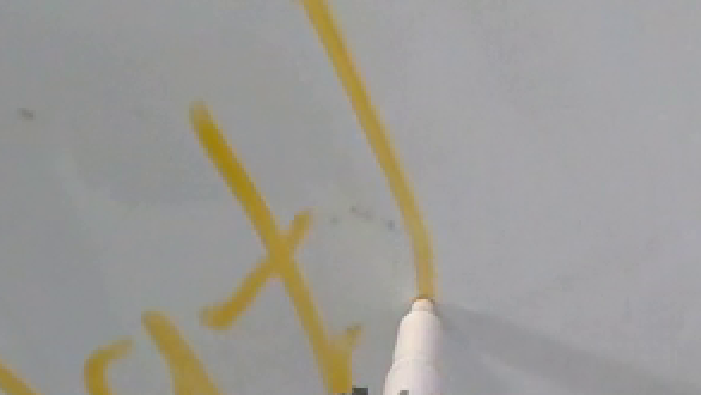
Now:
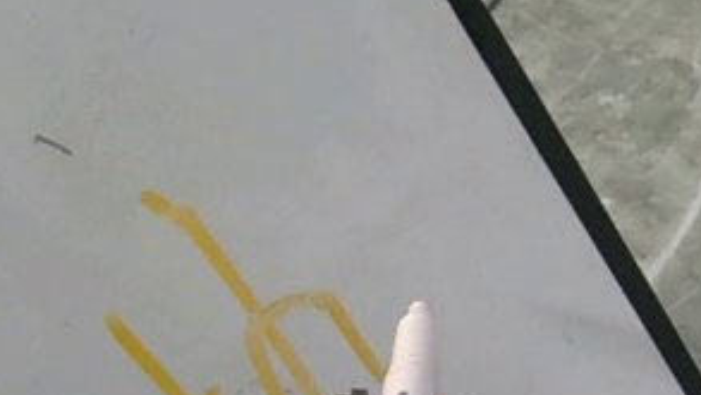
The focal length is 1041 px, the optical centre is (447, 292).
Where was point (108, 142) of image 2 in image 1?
out of view
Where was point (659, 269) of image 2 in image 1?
out of view
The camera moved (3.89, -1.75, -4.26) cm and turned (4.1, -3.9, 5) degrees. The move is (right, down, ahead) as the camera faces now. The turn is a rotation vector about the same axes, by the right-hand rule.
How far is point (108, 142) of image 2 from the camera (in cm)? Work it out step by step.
In image 1: out of view, so can't triangulate
Depth ≈ 18.9 cm
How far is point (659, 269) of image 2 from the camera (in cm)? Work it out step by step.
In image 1: out of view, so can't triangulate
Depth ≈ 37.5 cm
